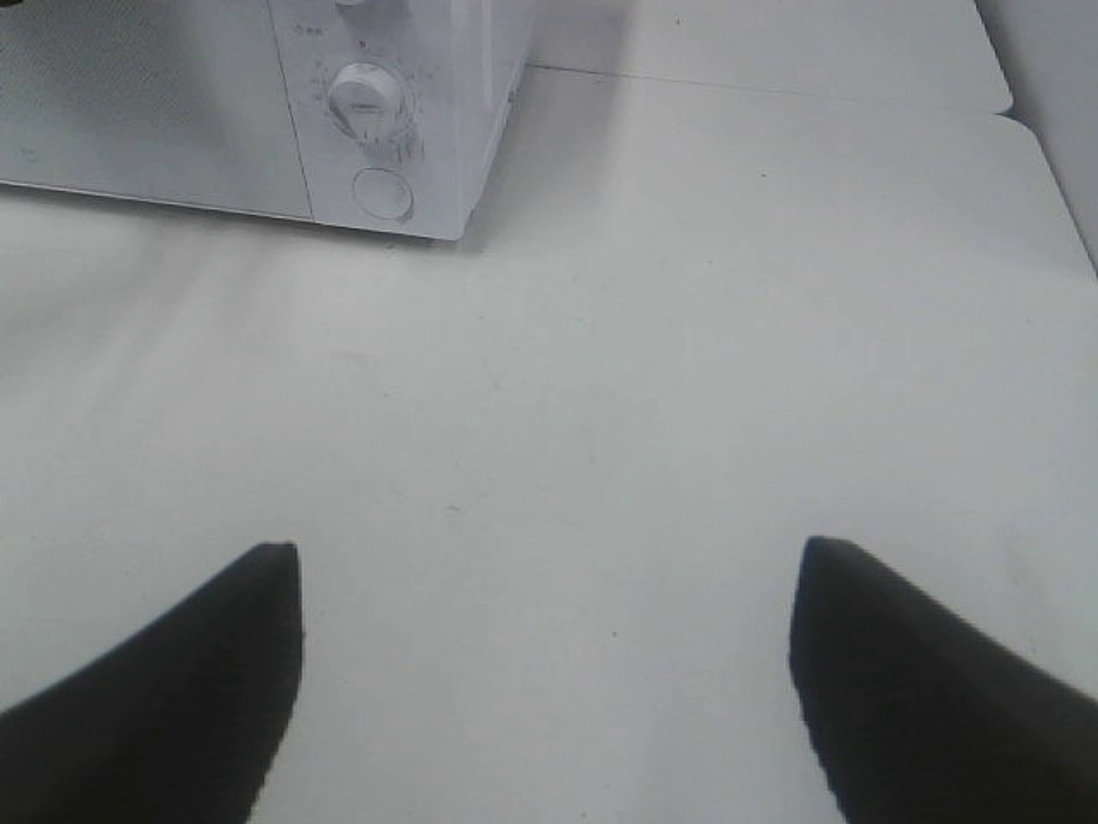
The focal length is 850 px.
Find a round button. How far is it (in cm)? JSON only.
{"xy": [383, 196], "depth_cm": 50.3}
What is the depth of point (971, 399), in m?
0.475
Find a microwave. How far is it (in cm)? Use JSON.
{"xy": [337, 112], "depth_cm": 44.6}
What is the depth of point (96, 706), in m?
0.076
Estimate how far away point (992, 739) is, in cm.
7.4
